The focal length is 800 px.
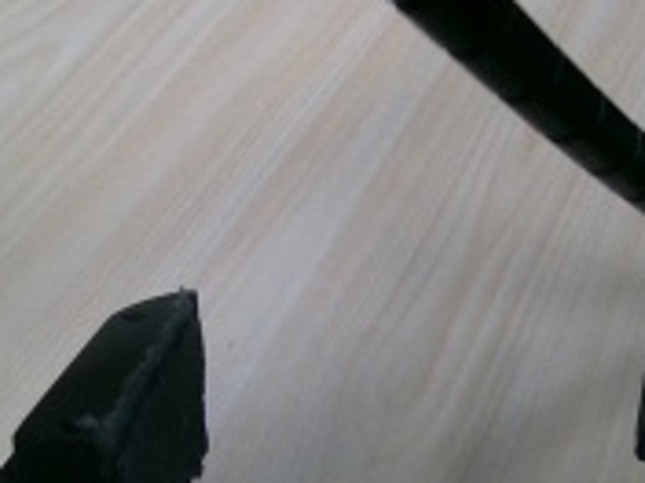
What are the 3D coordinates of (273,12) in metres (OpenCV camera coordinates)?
(-0.018, -0.084, 0.301)

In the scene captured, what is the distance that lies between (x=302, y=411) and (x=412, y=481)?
0.100ft

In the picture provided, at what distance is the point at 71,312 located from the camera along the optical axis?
207 millimetres

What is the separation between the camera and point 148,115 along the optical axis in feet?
0.858

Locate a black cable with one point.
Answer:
[533, 64]

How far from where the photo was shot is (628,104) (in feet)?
0.851

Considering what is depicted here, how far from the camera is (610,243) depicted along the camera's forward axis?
0.715 feet

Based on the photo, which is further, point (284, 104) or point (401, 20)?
point (401, 20)

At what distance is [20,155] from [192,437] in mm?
181

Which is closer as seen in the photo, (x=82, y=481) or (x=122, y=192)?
(x=82, y=481)

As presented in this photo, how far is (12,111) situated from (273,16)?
0.098 meters

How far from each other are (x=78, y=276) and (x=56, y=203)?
3.1 centimetres

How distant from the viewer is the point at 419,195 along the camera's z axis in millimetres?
233

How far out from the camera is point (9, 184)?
0.241 m

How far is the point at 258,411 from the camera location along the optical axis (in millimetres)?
185

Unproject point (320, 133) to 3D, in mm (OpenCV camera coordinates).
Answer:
(0, -33, 253)

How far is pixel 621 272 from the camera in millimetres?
211

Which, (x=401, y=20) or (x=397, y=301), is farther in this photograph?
(x=401, y=20)
